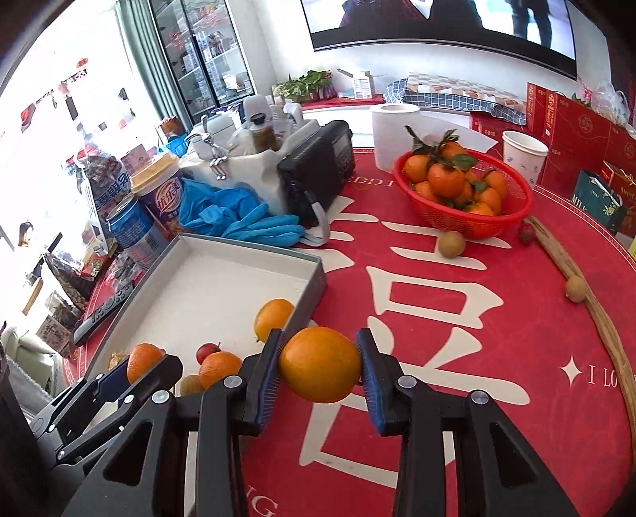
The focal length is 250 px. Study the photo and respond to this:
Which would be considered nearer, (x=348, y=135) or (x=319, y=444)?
(x=319, y=444)

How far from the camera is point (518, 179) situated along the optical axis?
209 mm

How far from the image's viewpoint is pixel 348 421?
0.484 ft

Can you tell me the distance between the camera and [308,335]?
0.10 m

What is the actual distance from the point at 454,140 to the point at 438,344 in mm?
226

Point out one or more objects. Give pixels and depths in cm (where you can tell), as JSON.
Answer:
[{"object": "long wooden stick", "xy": [590, 299]}, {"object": "smooth orange", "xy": [320, 364], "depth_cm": 9.0}, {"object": "radio", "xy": [318, 159], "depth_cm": 25.5}]

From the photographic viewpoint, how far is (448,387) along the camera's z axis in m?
0.14

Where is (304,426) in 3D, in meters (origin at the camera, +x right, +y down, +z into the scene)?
(-0.011, 0.110, 0.151)

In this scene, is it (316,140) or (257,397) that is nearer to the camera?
(257,397)

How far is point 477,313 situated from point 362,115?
5.094ft

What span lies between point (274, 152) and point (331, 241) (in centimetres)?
11.9

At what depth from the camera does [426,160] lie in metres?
0.24

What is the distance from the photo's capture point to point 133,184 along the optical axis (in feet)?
0.80

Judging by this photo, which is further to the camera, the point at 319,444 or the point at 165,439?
the point at 319,444

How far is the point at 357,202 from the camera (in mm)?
309

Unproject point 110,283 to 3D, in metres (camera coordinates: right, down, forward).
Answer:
(-0.350, 0.019, 0.297)

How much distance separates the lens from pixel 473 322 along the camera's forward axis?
172 millimetres

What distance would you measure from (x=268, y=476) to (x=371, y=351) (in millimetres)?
130
